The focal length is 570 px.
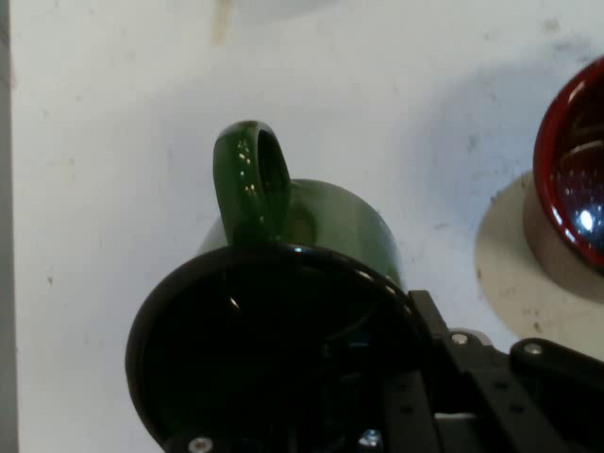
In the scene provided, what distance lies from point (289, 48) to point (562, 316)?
21.6 cm

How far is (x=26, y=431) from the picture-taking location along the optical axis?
337mm

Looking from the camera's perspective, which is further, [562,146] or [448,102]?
[448,102]

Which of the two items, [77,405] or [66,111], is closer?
[77,405]

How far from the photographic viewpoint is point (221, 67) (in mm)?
361

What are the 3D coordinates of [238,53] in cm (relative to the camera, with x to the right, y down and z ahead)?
(-4.0, -10.9, 36.0)

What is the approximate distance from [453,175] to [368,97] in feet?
0.222

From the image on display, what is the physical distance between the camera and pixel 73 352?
0.341 metres

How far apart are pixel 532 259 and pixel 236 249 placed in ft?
0.661

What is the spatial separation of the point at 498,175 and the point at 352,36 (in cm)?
12.1

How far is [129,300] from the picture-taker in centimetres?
33.9

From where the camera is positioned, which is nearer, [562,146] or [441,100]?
[562,146]

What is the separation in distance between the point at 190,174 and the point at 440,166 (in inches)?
5.83

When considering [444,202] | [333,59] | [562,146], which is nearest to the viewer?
[562,146]

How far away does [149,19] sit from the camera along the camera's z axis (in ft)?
1.254

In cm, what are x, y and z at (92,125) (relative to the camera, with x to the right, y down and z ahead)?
(-13.6, -6.6, 37.4)

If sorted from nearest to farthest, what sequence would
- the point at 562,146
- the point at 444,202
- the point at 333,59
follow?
the point at 562,146 < the point at 444,202 < the point at 333,59

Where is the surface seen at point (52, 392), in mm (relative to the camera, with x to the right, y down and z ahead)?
(-147, 98, 338)

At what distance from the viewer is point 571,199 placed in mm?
290

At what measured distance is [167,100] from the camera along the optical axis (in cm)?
36.5

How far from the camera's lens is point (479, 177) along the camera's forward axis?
304 millimetres

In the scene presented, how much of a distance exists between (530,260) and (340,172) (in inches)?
4.36

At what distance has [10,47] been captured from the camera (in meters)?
0.405
